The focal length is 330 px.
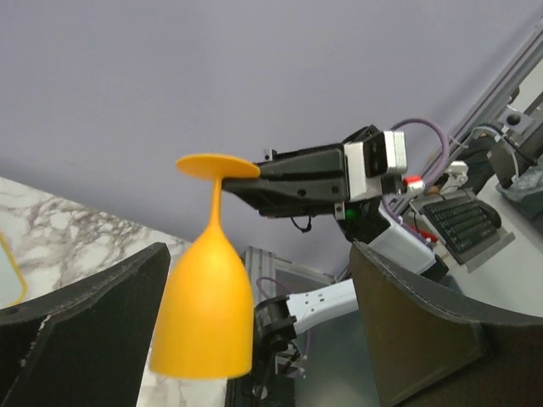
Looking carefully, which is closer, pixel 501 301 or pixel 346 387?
pixel 346 387

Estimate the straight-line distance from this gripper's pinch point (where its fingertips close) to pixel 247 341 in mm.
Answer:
136

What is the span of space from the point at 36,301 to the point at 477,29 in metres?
0.782

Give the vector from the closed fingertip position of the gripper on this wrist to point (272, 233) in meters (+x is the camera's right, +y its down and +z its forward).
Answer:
(0.002, 0.054, 0.780)

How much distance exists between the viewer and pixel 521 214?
2.235 m

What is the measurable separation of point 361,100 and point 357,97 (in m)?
0.011

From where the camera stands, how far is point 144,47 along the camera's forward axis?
62.9 cm

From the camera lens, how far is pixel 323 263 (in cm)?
99.1

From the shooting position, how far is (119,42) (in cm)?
62.5

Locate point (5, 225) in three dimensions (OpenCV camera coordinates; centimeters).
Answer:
(-55.0, 3.6, 67.2)

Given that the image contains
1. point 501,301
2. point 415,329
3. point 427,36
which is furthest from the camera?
point 501,301

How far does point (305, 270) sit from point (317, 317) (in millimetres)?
368

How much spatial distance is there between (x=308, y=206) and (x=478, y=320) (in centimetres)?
28.9

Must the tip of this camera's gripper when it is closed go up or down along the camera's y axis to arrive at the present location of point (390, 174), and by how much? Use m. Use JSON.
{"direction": "up", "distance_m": 0.050}

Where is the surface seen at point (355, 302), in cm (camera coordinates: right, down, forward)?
(15.2, 17.9, 62.6)

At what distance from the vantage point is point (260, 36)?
0.618 meters

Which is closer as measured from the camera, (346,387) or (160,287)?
(160,287)

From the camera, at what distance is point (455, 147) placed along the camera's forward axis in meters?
0.733

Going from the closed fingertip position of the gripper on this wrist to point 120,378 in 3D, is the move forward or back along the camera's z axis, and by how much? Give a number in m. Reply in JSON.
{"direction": "back", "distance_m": 0.047}

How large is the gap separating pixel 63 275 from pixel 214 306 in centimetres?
55.2

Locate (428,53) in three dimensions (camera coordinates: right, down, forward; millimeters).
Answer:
(302, -301, 644)

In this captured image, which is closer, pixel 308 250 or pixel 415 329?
pixel 415 329

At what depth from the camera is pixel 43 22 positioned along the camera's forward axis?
0.605 m

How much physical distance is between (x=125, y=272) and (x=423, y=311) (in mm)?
88

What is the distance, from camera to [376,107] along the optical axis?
709 mm

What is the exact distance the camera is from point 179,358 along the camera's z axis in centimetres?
22.9

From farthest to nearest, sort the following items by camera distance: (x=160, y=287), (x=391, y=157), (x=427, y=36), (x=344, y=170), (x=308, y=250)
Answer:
(x=308, y=250) → (x=427, y=36) → (x=344, y=170) → (x=391, y=157) → (x=160, y=287)
